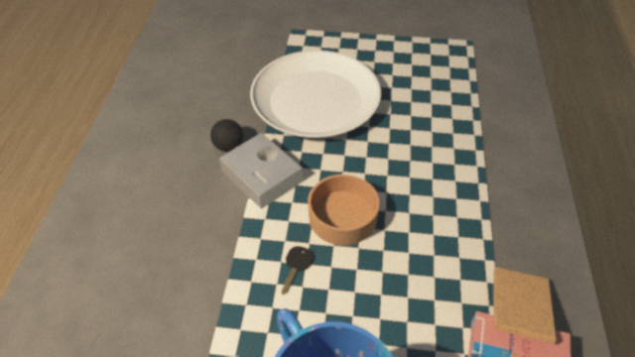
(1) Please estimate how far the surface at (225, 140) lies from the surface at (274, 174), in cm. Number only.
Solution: 7.7
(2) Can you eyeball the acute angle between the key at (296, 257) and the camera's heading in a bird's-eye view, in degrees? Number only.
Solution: 22
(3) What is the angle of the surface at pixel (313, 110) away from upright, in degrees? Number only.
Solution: 90
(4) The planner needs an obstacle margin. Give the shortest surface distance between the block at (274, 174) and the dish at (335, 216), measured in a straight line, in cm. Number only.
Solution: 3.1
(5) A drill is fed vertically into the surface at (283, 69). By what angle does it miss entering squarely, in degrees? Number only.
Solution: 33
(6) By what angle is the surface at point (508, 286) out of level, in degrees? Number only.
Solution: 19
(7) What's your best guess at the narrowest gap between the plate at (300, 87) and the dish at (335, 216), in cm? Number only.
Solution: 6.8
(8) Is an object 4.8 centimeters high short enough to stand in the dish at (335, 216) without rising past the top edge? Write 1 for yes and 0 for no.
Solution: 0
